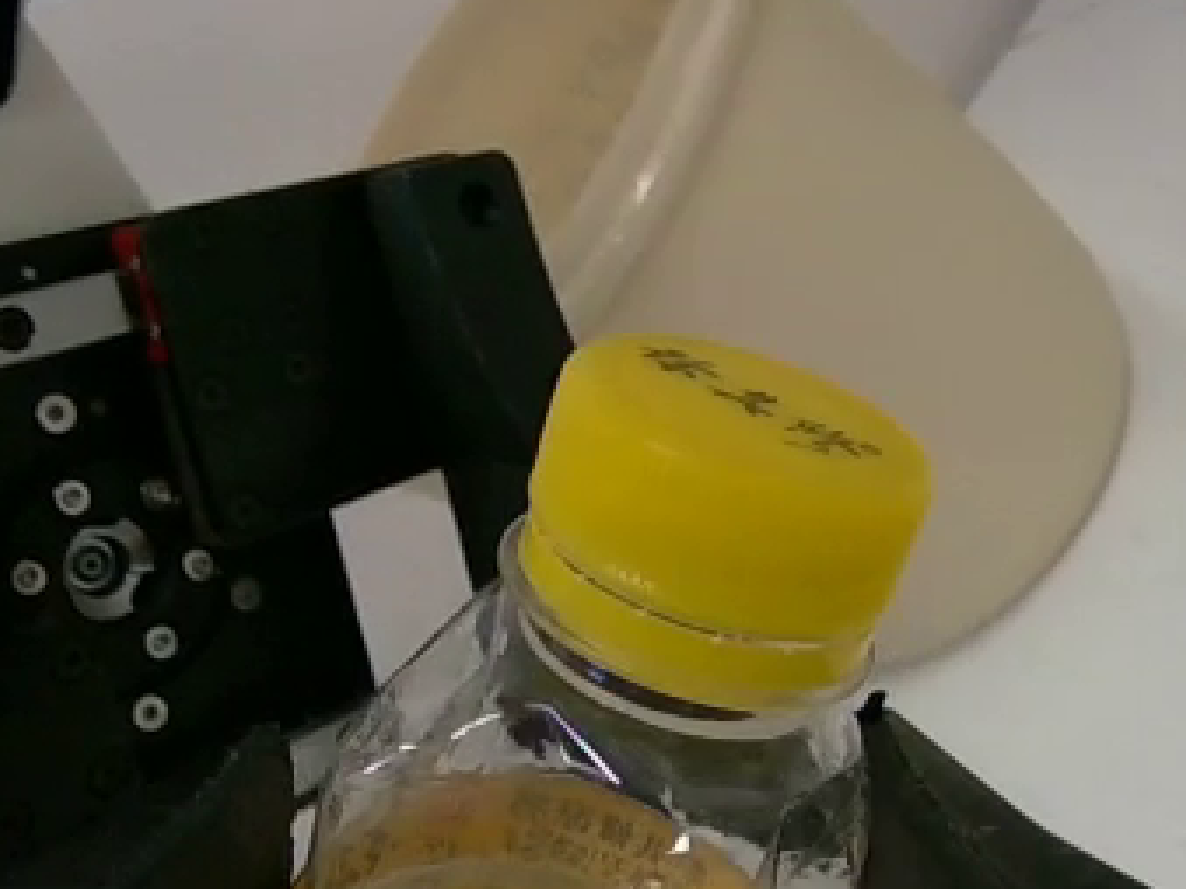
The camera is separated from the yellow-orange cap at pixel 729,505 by 4.2 inches.
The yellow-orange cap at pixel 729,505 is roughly 1.2 inches across.
